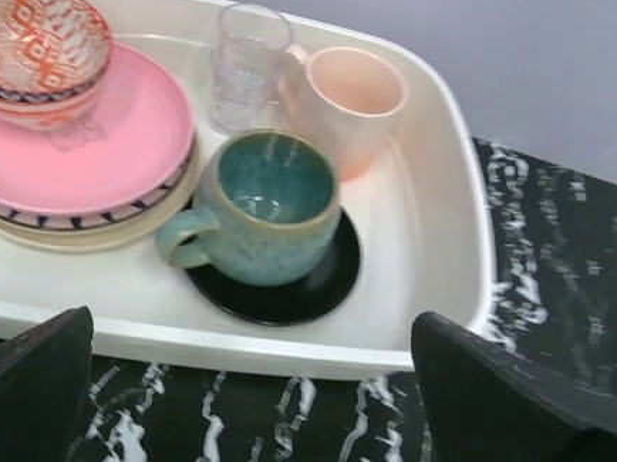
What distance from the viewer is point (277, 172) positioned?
43.0cm

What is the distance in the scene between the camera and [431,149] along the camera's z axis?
49.5 cm

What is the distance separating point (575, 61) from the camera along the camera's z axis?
21.21 inches

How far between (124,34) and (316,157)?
0.23 m

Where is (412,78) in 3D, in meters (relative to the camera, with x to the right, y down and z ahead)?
(0.092, -0.136, 0.510)

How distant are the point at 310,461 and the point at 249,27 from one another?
13.66 inches

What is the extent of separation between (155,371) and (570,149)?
1.610 ft

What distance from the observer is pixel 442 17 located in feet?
1.73

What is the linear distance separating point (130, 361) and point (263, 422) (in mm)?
102

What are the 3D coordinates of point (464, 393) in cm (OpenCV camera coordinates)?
(3.2, 3.3, 11.6)

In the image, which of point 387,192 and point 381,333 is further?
point 387,192

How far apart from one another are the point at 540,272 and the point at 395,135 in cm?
18.4

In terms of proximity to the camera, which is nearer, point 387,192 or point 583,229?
point 387,192

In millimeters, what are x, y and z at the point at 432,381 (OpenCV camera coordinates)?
(30, 36, 135)

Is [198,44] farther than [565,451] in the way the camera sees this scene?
Yes

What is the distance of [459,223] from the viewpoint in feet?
1.42

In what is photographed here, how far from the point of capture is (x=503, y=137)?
2.030 feet

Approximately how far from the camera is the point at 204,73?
0.52 metres

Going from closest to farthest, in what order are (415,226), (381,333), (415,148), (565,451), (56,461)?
(565,451), (56,461), (381,333), (415,226), (415,148)

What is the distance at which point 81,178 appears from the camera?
0.42 m

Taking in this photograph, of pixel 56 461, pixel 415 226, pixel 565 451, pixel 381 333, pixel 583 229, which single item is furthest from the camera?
pixel 583 229

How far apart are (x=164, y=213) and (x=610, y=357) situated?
39.6 cm

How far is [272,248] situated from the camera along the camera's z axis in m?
0.37
